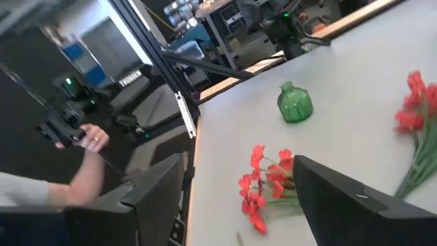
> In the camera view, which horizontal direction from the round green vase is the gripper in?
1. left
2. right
1. left
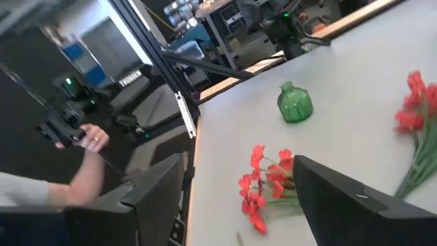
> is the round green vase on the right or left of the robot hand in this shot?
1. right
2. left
1. right
